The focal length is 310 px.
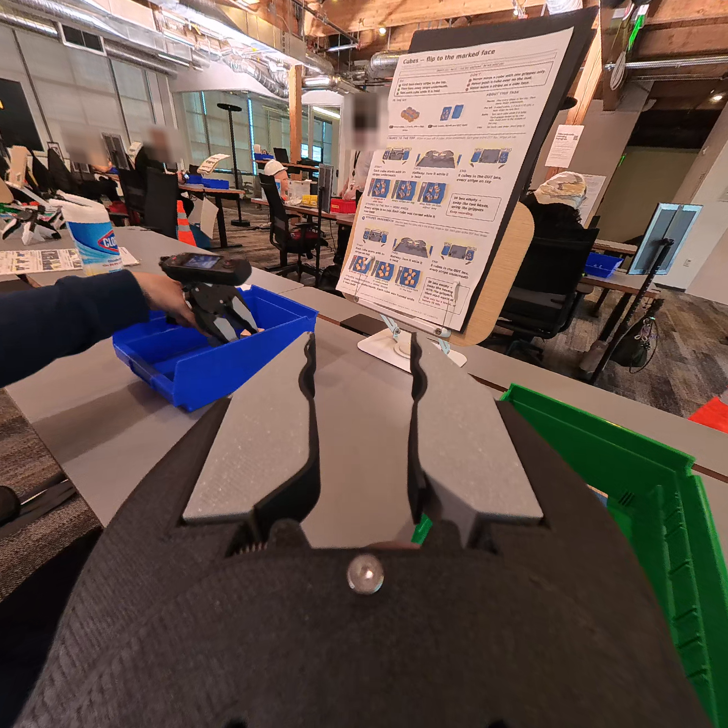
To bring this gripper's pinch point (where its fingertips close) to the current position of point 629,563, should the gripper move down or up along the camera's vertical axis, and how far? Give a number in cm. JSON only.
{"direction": "down", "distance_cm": 5.0}

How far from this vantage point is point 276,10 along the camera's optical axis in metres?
4.614

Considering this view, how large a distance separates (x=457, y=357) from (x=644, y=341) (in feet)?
6.139

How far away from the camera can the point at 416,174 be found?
54.8cm

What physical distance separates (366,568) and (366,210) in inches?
25.97

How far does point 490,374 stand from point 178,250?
52.22 inches

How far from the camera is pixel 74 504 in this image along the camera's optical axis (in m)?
1.108

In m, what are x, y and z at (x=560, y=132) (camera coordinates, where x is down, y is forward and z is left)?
(-2.897, 3.822, -2.460)

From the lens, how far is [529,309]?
1.950 metres

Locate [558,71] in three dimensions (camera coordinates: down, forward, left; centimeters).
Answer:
(-40.9, 42.7, -27.2)

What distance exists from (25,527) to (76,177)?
20.028 ft

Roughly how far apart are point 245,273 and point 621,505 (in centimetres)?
60.3

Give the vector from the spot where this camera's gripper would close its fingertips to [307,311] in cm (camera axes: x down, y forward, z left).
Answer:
(-9.4, 47.3, 11.6)

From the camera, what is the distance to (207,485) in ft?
0.221

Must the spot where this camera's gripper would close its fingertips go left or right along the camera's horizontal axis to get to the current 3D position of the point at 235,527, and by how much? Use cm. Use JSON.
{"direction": "left", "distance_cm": 2.5}

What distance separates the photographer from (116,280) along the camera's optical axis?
423mm

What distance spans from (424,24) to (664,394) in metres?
6.116

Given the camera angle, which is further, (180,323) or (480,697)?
(180,323)

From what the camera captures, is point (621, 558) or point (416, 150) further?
point (416, 150)

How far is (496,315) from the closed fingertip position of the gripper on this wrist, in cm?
41.0

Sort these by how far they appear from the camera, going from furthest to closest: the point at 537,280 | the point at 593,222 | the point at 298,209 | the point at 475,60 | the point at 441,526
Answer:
the point at 593,222, the point at 298,209, the point at 537,280, the point at 475,60, the point at 441,526

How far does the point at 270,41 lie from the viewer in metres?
4.524

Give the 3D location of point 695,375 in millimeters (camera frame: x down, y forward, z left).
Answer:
(98, 2506, -2721)

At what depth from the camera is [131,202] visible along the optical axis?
12.167 feet

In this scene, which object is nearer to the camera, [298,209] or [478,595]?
[478,595]

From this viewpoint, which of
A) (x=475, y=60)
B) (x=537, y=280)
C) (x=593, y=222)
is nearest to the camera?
(x=475, y=60)

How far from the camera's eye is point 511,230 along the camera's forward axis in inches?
18.51
